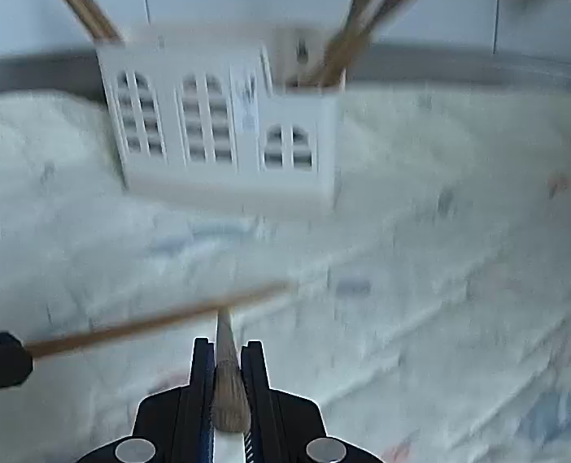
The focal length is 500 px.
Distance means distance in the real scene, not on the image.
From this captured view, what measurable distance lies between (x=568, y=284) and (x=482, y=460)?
165 mm

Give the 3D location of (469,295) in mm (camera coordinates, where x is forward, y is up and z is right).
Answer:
(323, -43, 126)

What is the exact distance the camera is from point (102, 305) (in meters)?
0.319

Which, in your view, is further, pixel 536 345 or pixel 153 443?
pixel 536 345

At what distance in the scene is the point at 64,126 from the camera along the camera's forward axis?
0.484m

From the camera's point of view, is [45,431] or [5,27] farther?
[5,27]

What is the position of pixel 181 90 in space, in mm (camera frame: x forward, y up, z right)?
(355, 105, -75)

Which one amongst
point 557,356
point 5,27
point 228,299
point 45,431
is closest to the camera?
point 45,431

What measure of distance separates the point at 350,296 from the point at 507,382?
11.8cm

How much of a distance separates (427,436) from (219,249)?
20.2 centimetres

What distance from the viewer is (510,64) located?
40.1cm

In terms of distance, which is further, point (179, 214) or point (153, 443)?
point (179, 214)

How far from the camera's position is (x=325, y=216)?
40.0 centimetres

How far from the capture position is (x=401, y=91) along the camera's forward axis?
417mm

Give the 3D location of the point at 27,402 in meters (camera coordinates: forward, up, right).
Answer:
(0.251, -0.101, -0.147)

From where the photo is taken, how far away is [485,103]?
40.7cm

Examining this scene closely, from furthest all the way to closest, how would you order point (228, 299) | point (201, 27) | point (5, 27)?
point (5, 27) > point (201, 27) > point (228, 299)

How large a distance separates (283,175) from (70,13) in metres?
0.295

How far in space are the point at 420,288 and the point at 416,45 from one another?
0.744ft

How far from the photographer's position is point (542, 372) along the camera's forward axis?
264 mm

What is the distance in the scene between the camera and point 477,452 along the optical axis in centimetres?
22.7

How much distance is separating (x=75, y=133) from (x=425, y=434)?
43.8 centimetres

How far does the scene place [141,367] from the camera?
10.94 inches
